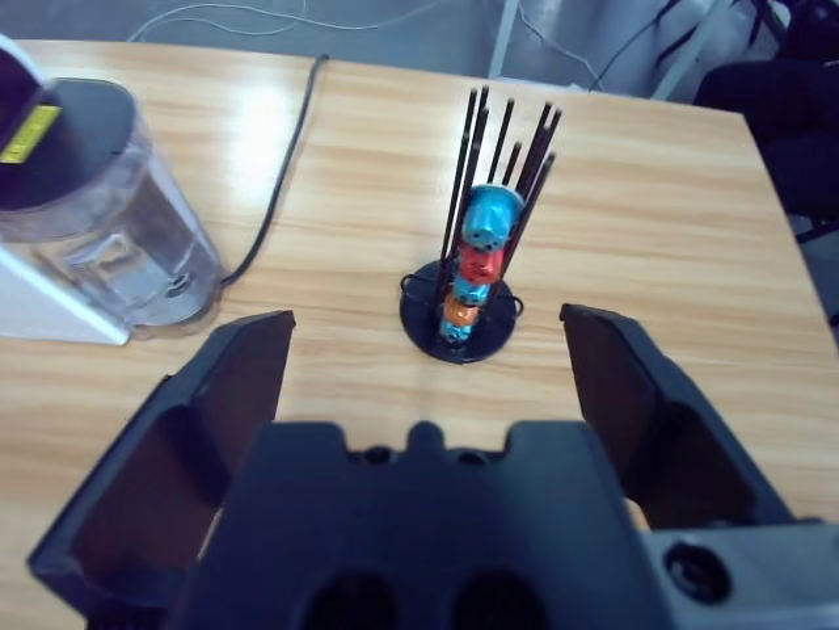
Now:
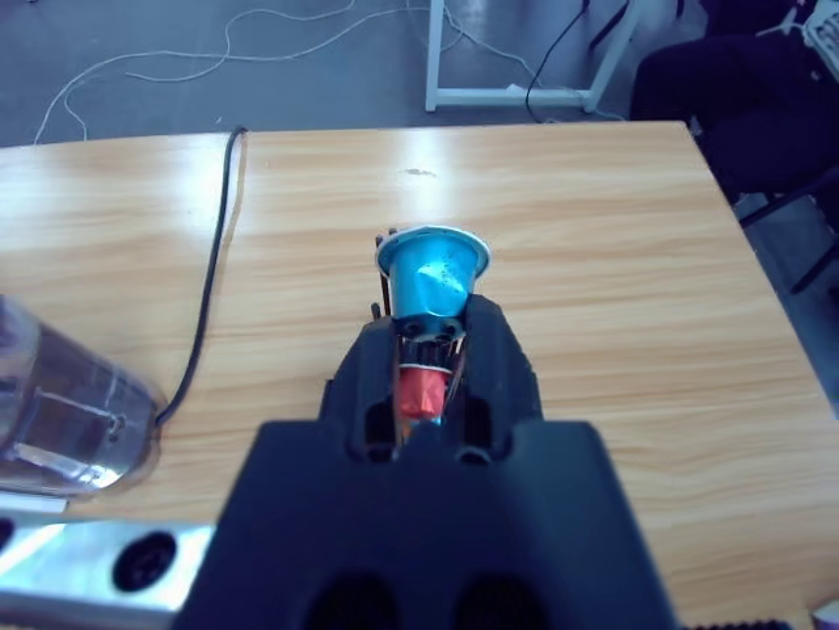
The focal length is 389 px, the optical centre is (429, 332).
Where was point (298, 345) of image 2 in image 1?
[352, 245]
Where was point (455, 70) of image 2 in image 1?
[520, 60]
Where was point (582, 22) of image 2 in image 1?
[652, 34]
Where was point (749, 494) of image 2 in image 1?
[755, 444]
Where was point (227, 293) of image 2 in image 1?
[295, 191]
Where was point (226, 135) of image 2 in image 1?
[311, 60]
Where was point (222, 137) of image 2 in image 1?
[307, 60]
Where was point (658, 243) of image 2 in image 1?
[703, 214]
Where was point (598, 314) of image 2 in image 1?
[635, 265]
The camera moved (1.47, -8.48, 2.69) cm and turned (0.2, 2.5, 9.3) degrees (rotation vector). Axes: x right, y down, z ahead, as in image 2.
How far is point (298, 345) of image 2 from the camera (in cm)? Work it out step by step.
Match in image 1: (352, 245)
Lens distortion: small
Corrected for the turn = (352, 245) rotated by (-0.2, -2.5, -9.3) degrees = (321, 261)
Shift in y = 261 - 345 = -84 px
Pixels from centre = 261 - 332 = -71 px
Depth = (focal length * move down - pixels from centre * move ahead) / shift = (389 * (-8.48) - (-71) * 2.69) / (-84) = (-3298.72 - (-190.99)) / (-84) = -3107.73 / (-84) = 37.0 cm
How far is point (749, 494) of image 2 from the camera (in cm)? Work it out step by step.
Match in image 1: (755, 444)
Lens distortion: small
Corrected for the turn = (755, 444) rotated by (-0.2, -2.5, -9.3) degrees = (741, 391)
Shift in y = 391 - 494 = -103 px
Pixels from centre = 391 - 332 = 59 px
Depth = (focal length * move down - pixels from centre * move ahead) / shift = (389 * (-8.48) - 59 * 2.69) / (-103) = (-3298.72 - 158.71) / (-103) = -3457.43 / (-103) = 33.6 cm
